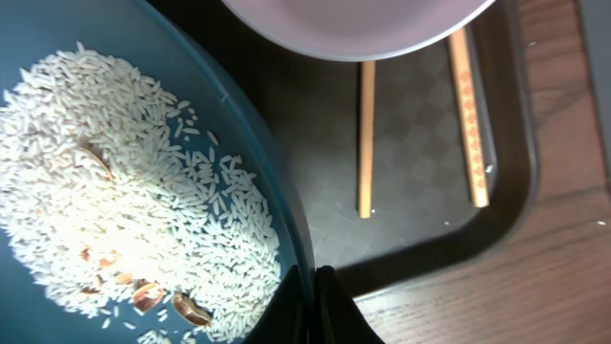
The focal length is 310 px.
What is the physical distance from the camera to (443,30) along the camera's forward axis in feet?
0.325

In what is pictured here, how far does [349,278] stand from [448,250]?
0.057 metres

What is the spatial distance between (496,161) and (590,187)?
6.2cm

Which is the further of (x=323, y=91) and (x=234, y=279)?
(x=323, y=91)

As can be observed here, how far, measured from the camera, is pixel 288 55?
15.2 centimetres

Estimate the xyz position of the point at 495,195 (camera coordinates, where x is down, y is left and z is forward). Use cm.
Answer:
(1.3, -10.4, 17.1)

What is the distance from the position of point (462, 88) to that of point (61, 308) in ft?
0.713

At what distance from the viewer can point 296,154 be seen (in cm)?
16.3

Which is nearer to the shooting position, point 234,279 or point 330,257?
point 234,279

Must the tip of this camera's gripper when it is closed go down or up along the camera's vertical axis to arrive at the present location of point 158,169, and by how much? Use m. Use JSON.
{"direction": "up", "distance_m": 0.035}

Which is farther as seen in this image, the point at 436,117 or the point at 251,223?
the point at 436,117

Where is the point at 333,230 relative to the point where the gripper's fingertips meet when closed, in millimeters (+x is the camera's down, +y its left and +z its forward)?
(-1, -15, 78)

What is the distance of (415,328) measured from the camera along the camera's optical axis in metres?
0.193

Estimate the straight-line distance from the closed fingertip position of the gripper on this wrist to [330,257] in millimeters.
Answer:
84

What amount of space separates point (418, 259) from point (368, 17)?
0.427 ft

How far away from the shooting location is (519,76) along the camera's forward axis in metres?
0.148

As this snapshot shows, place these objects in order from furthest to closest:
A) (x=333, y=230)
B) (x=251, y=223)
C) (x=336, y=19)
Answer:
(x=333, y=230) > (x=336, y=19) > (x=251, y=223)

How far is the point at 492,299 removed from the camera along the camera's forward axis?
0.625 ft

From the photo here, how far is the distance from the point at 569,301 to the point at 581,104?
122mm

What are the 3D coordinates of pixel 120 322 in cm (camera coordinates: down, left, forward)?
(6.7, 8.4, 13.7)

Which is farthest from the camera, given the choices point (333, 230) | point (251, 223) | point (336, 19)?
point (333, 230)

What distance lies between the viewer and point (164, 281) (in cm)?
13.1

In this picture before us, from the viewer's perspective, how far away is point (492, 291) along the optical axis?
0.621 ft

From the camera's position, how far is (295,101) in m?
0.157

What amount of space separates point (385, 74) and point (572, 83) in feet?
0.333

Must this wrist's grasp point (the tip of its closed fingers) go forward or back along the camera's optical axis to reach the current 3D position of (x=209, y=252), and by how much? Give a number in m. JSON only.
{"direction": "forward", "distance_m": 0.029}

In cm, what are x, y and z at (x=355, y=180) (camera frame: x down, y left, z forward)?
(0.4, -2.6, 16.8)
